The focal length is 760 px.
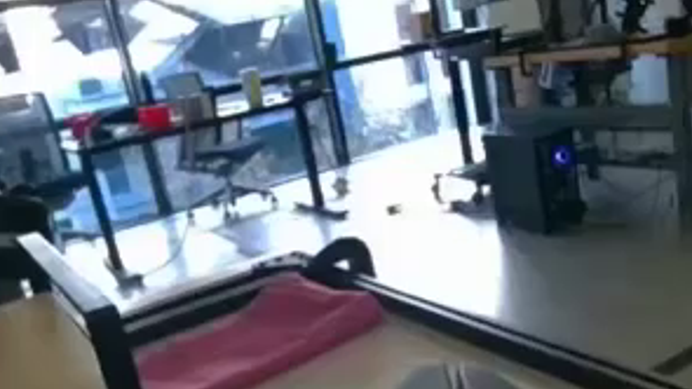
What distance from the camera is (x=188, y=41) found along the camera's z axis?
5177 mm

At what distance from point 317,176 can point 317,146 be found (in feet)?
0.82

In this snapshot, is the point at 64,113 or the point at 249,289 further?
the point at 64,113

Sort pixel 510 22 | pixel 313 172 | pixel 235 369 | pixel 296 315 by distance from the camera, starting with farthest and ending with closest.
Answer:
pixel 313 172 → pixel 510 22 → pixel 296 315 → pixel 235 369

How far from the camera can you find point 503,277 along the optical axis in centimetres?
332.1

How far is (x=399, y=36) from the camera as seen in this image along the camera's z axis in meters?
5.48

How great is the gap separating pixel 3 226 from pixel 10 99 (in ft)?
15.01

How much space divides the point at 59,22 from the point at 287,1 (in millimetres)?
1451

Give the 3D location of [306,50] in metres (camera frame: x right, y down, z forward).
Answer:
(-0.262, -0.981, 5.420)

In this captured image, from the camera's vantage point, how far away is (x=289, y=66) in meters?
5.39

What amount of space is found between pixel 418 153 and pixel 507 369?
4.87 meters

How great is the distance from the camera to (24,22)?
4831 mm

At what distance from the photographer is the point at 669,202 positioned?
390.2cm

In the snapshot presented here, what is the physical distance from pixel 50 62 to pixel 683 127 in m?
3.68

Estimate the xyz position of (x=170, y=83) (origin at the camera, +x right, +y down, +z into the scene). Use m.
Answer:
(-1.125, -0.707, 5.118)

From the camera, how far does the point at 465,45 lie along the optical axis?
4.64 meters

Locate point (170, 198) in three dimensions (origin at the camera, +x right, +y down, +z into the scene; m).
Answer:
(-1.155, 0.034, 5.179)

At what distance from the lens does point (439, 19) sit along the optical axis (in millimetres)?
4846

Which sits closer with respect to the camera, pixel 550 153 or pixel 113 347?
pixel 113 347

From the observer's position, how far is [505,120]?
13.762 ft

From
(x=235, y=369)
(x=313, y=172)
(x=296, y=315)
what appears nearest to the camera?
(x=235, y=369)

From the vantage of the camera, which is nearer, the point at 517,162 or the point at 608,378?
the point at 608,378

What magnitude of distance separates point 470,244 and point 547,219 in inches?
16.98
